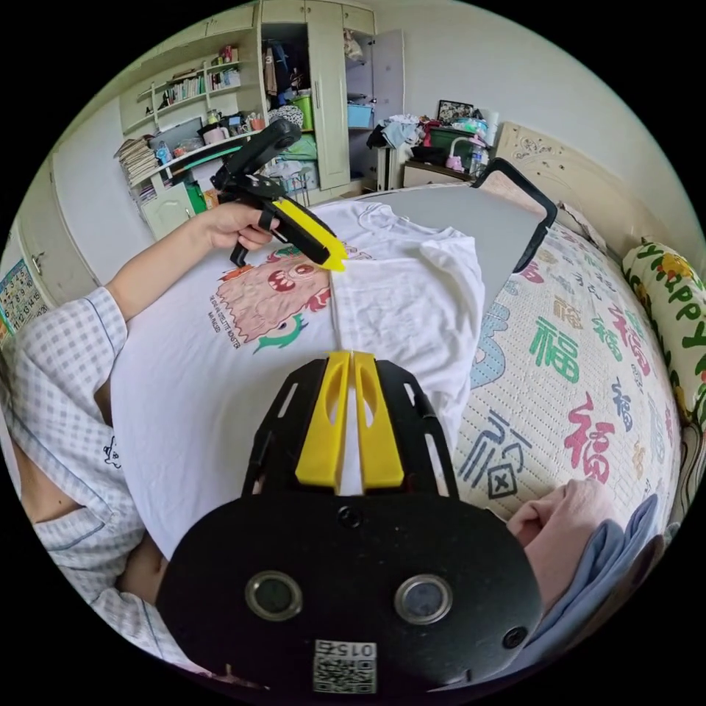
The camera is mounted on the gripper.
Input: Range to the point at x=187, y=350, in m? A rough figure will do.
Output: about 0.21 m
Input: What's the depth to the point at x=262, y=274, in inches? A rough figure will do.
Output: about 12 in
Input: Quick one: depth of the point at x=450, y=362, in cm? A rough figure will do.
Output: about 19 cm
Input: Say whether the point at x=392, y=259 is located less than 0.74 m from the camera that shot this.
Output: yes
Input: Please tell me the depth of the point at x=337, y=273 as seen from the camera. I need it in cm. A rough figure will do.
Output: about 27 cm
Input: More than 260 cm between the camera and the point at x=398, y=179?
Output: no
